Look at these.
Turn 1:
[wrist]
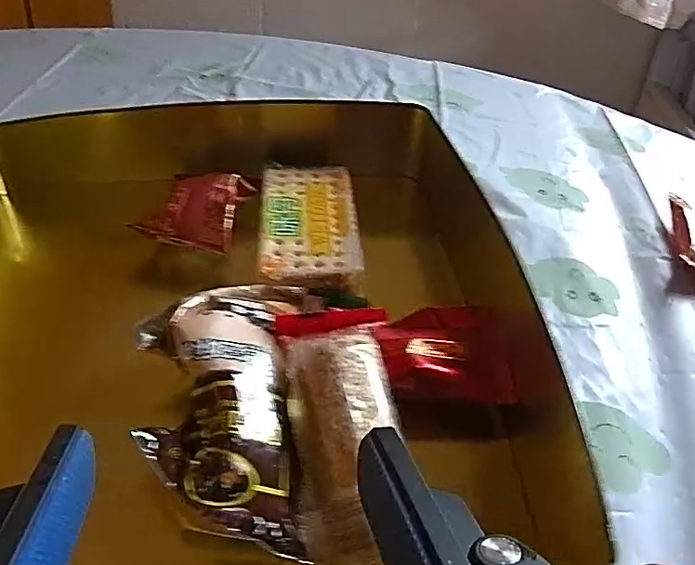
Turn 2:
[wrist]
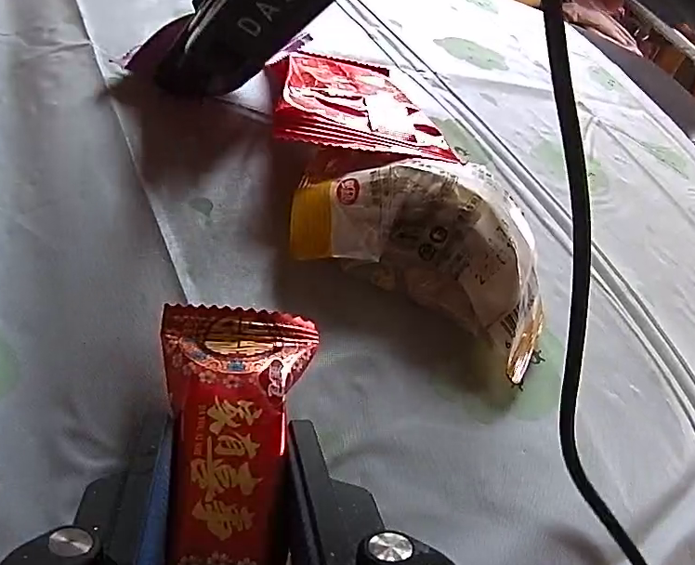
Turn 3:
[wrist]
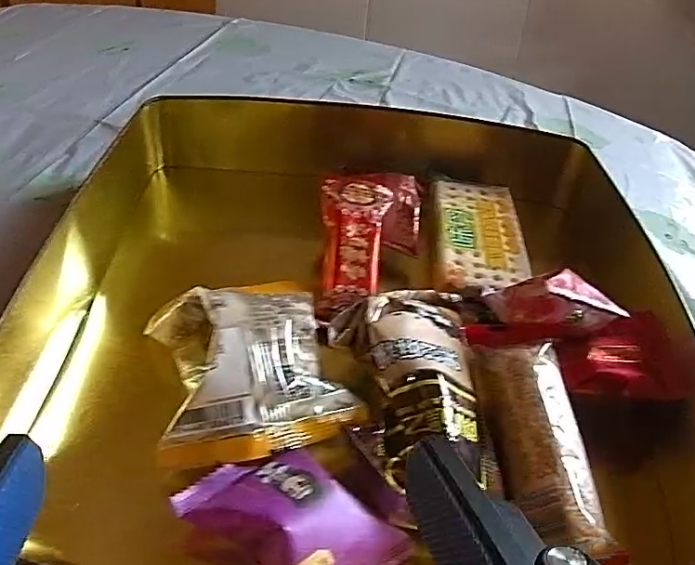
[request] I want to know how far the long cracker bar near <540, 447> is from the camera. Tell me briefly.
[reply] Approximately 19.4 cm.
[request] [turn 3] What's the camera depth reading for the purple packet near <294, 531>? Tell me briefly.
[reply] Roughly 15.7 cm from the viewpoint.
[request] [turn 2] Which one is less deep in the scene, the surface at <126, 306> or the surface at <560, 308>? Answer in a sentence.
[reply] The surface at <126, 306> is closer to the camera.
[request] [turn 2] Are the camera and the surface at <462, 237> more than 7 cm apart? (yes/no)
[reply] yes
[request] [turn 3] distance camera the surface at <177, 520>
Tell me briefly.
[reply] Roughly 18.7 cm from the viewpoint.
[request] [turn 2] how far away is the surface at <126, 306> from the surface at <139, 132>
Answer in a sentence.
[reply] It's about 7.7 cm.
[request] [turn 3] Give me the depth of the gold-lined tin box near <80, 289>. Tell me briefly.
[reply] 24.5 cm from the camera.
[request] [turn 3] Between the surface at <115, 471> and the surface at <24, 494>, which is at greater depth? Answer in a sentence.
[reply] I think the surface at <115, 471>.
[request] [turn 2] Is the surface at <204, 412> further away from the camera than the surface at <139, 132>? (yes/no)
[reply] no
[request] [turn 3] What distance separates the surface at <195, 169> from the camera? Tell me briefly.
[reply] Approximately 34.4 cm.
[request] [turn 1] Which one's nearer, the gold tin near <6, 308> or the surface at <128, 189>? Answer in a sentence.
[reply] It's the gold tin near <6, 308>.
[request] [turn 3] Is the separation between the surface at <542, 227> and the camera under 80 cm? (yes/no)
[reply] yes
